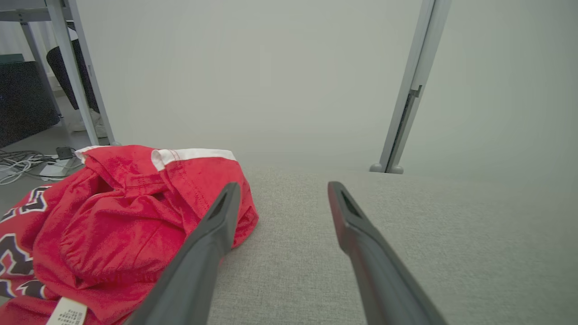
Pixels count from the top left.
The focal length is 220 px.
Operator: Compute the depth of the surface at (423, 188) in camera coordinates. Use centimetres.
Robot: Approx. 39.3 centimetres.
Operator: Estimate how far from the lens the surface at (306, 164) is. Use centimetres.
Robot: Approx. 78.9 centimetres.
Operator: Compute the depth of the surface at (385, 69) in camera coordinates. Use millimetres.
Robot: Approx. 634 millimetres.
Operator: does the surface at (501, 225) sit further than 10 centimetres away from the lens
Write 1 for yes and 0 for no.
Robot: 1
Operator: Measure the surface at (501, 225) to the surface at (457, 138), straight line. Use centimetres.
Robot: Approx. 50.0 centimetres.
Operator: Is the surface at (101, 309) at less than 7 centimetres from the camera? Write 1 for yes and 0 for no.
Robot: 0
